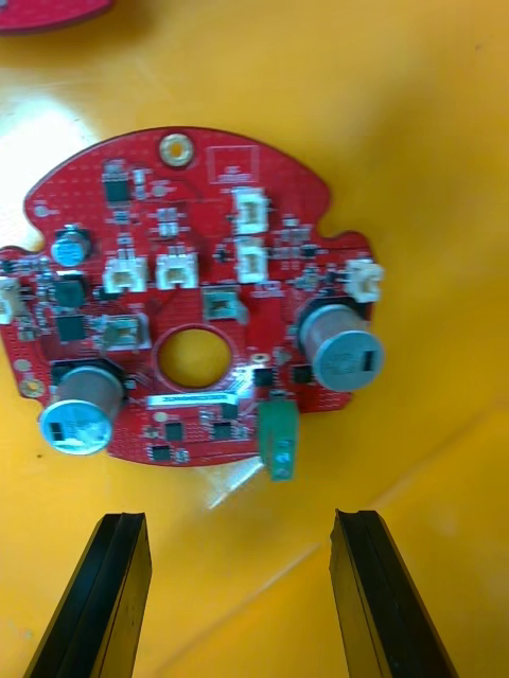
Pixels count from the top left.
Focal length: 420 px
- the spot at column 344, row 495 vs the spot at column 355, row 198 nearer: spot at column 355, row 198
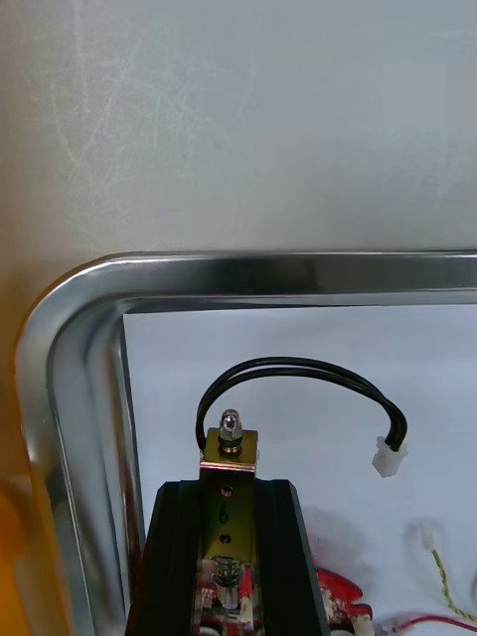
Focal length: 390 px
- the spot at column 80, row 524 vs the metal tray at column 69, row 327 nearer: metal tray at column 69, row 327
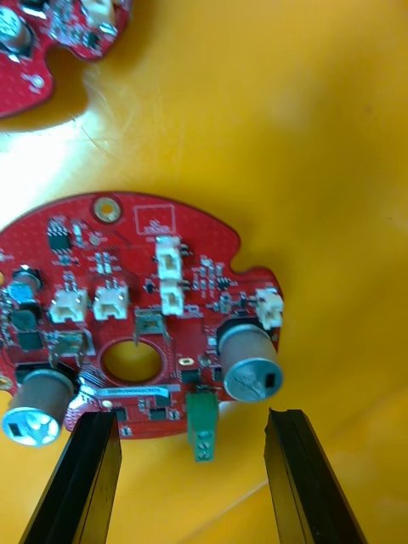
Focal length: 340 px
- the spot at column 122, row 361 vs the spot at column 236, row 456 nearer: spot at column 122, row 361
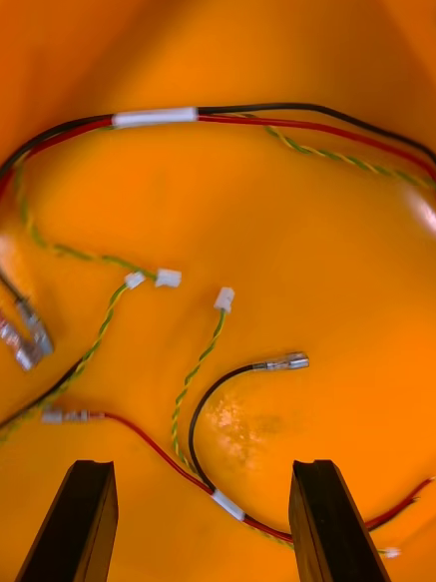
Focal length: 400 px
- the metal terminal at column 283, row 363 vs the spot at column 400, row 109 nearer: spot at column 400, row 109
